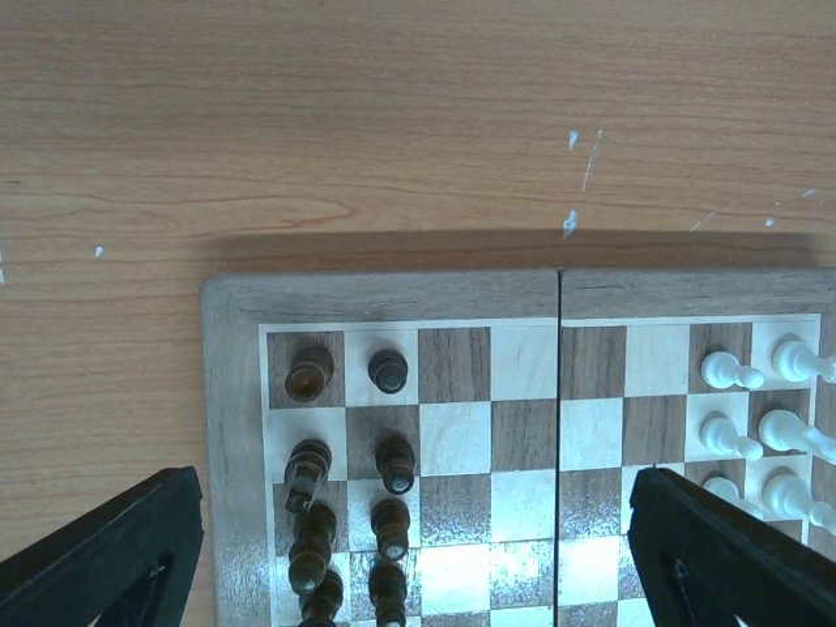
1. Is the cream-white pawn located at x=721, y=369 located on the left relative to the gripper in this image?
no
2. How far ahead of your fingertips is the cream-white pawn located at x=721, y=369, counting only the way the gripper faces?
4.5 inches
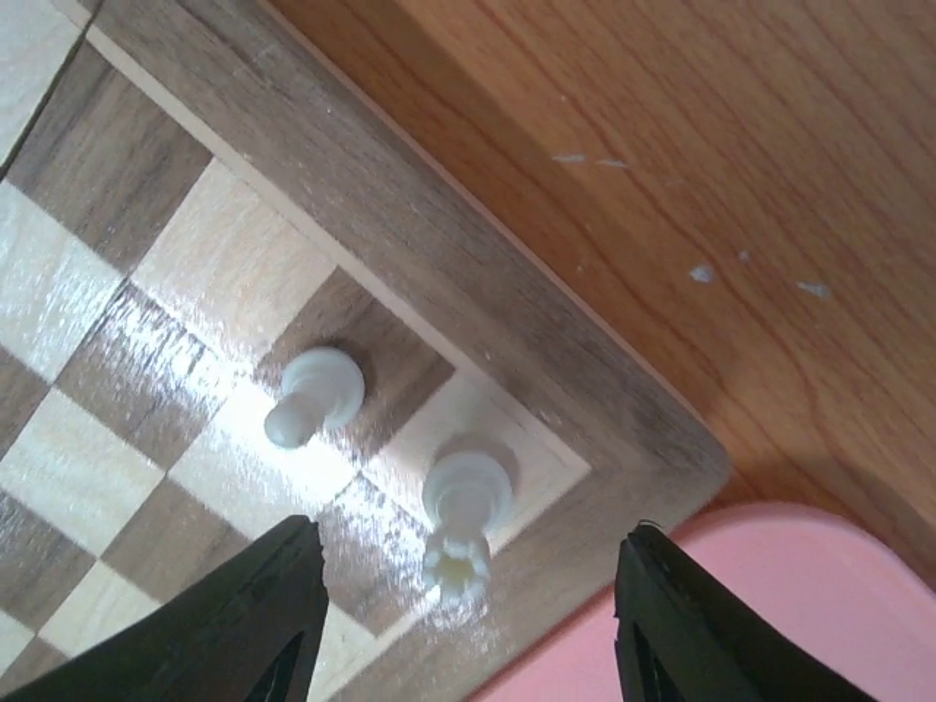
3. Is the white pawn located at x=323, y=380 located on the left relative to the gripper in this image?
yes
4. How far ahead of your fingertips is the white pawn located at x=323, y=380, counting only the way the gripper faces?
0.8 inches
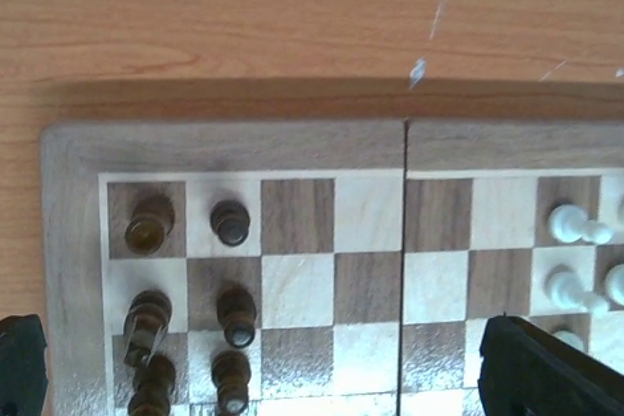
5. Is the cream-white pawn located at x=570, y=224 located on the left relative to the gripper in this image?
no
6. How far ahead of your fingertips is the cream-white pawn located at x=570, y=224, counting only the way the gripper faces?
4.4 inches
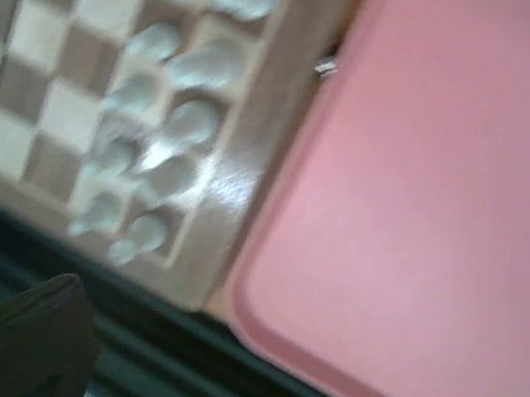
7. Is the pink tray located at x=515, y=146 located on the left relative to the gripper in this image?
no
8. How far ahead of your fingertips is the pink tray located at x=515, y=146, counting only the way the gripper faces?
5.5 inches
